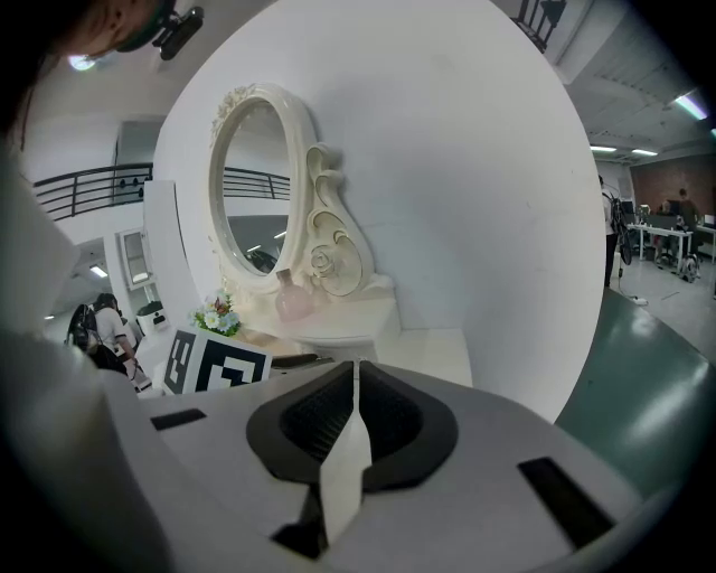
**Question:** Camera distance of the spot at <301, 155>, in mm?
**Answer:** 281 millimetres

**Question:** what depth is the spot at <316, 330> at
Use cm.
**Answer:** 26.0 centimetres

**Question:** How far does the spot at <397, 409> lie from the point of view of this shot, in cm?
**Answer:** 6.7 centimetres

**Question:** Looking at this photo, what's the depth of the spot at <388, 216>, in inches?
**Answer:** 12.1 inches

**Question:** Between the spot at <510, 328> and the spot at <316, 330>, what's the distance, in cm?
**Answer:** 36.8 centimetres

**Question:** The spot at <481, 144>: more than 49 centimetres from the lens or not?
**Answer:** no

